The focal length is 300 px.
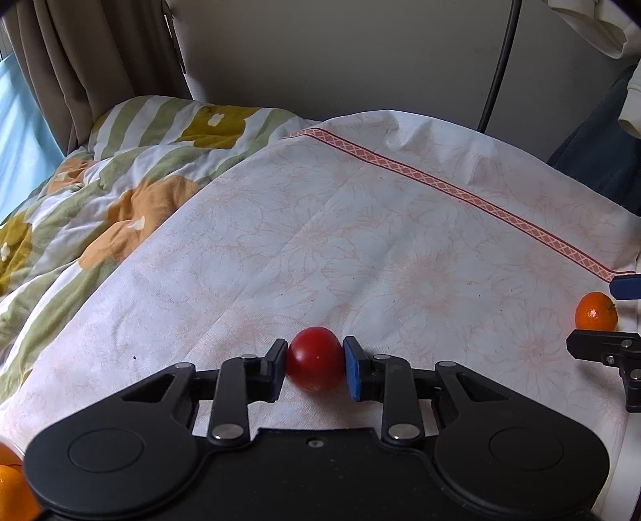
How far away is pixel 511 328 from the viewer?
6.44 inches

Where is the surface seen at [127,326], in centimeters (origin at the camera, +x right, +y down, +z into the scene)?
(-13.7, 3.5, 18.2)

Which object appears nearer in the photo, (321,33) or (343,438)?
(343,438)

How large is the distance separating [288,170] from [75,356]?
0.25 metres

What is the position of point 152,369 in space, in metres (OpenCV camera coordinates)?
(-0.104, 0.057, 0.161)

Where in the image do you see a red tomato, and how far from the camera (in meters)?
(316, 357), 0.129 meters

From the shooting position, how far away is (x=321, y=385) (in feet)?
0.43

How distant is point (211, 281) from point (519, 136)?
78.1 centimetres

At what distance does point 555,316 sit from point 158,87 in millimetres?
1321

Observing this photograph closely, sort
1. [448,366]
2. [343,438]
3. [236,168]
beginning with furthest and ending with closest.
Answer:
1. [236,168]
2. [448,366]
3. [343,438]

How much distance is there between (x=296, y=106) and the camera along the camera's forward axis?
853 mm

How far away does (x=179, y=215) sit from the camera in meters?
0.25

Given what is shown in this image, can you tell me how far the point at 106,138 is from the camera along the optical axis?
2.275 feet

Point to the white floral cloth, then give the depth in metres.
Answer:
(360, 248), 0.208 metres

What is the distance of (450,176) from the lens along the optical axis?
0.819 ft

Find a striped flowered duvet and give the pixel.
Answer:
(100,200)

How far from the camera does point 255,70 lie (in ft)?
2.60

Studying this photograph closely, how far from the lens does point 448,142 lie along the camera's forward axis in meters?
0.25

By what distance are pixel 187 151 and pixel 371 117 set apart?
0.47m

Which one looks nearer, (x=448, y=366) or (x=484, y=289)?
(x=448, y=366)
